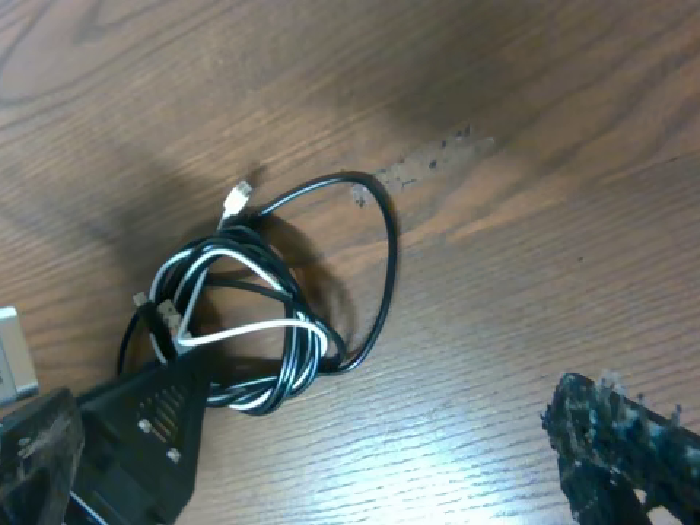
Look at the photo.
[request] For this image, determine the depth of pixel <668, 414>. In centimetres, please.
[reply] Approx. 23.3 cm
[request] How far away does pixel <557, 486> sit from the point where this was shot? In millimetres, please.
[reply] Approx. 243 mm
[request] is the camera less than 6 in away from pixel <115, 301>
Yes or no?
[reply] No
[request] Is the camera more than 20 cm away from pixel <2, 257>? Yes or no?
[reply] Yes
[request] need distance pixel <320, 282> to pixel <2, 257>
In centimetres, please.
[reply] Approx. 26.5 cm
